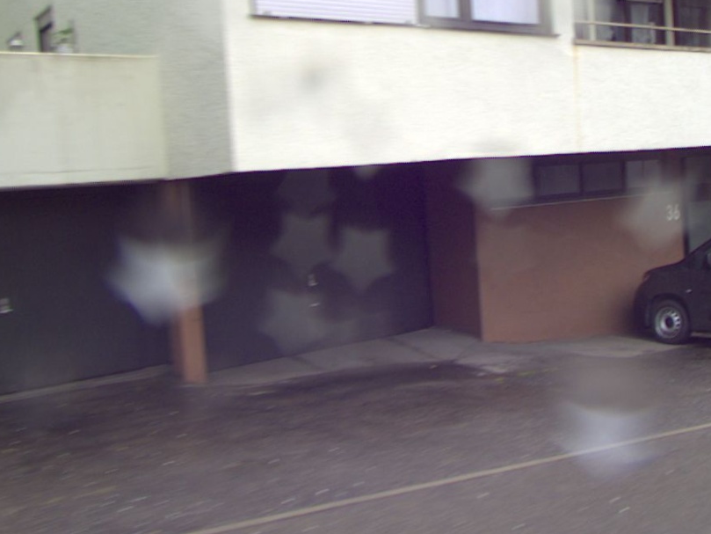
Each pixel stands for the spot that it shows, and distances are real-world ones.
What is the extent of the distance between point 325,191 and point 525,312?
3.34 m

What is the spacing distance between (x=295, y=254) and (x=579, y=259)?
4445 mm

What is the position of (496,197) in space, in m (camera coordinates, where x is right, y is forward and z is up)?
(2.02, 12.26, 0.95)

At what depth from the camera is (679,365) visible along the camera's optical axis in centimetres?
1052

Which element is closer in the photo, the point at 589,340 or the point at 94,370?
the point at 94,370

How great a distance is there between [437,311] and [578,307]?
7.22 feet

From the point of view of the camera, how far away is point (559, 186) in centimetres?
1298

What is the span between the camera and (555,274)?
12846 millimetres

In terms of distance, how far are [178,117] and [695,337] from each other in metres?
8.60

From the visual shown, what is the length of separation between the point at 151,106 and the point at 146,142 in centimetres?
39

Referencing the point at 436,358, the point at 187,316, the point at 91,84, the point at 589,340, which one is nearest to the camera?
the point at 91,84

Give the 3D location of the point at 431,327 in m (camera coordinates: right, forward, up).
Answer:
(1.15, 12.93, -0.87)

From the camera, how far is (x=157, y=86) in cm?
957

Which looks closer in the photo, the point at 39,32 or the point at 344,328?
the point at 344,328

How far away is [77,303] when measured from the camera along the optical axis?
1023 cm

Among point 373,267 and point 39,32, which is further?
point 39,32

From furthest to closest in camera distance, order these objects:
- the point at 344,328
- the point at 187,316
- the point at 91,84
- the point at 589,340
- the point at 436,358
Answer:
the point at 589,340 > the point at 344,328 > the point at 436,358 > the point at 187,316 > the point at 91,84

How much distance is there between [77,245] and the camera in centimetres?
1022

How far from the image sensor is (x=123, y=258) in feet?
34.5

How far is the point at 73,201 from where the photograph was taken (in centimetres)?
1017

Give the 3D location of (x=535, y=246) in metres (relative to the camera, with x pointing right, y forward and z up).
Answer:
(2.64, 12.60, 0.29)

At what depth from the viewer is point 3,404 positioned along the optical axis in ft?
31.1

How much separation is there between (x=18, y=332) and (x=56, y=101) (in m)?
2.57
